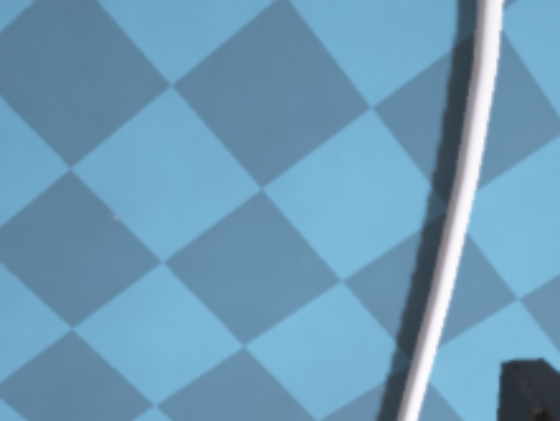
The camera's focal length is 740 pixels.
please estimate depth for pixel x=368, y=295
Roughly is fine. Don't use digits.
twenty-four centimetres
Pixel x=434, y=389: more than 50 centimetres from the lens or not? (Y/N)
N
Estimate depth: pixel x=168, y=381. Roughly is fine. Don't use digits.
twenty-five centimetres
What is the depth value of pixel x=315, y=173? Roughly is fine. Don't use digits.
twenty-two centimetres
